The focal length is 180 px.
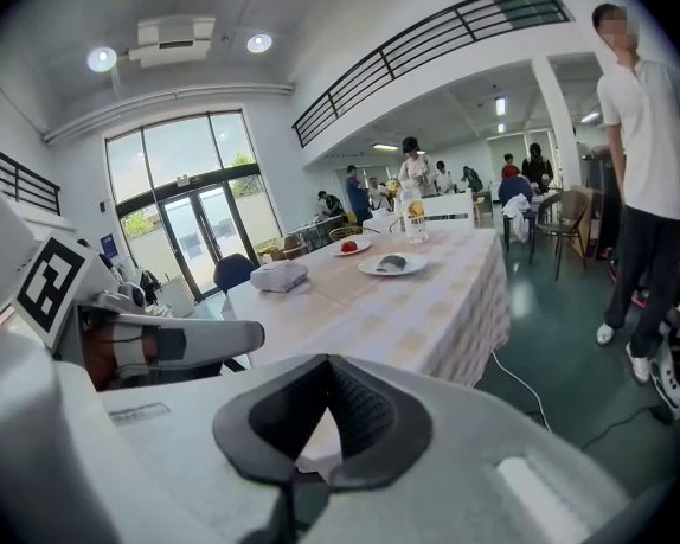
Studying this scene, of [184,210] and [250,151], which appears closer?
[184,210]

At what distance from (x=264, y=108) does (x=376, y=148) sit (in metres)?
3.18

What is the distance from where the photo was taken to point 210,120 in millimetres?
2855

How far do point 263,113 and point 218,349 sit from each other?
555.2 centimetres

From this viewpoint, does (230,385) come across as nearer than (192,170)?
Yes

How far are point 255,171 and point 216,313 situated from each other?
133.21 inches

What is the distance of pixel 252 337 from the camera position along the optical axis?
0.11 meters

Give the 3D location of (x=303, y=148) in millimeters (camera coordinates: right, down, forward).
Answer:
(-910, -3198, 4002)

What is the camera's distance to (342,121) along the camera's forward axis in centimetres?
297.5

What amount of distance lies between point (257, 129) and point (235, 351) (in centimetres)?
518.2

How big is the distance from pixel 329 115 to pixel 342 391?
15.063ft

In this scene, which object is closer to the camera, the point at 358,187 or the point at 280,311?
the point at 280,311

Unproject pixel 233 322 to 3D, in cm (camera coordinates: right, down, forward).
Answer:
(-7.1, 3.5, 10.7)

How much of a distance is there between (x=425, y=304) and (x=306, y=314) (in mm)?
206

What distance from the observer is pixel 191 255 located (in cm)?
316.9

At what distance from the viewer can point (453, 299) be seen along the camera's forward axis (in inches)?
9.55

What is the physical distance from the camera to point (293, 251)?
11.473 ft

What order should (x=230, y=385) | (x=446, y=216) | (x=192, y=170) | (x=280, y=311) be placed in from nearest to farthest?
1. (x=230, y=385)
2. (x=280, y=311)
3. (x=446, y=216)
4. (x=192, y=170)

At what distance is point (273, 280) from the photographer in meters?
0.46

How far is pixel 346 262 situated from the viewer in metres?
0.55

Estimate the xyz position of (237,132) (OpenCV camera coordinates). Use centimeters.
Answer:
(-251.3, -347.1, 331.9)

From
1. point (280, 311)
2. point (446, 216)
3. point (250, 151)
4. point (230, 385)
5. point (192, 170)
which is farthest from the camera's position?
point (250, 151)

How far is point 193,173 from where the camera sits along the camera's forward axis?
2.92 m
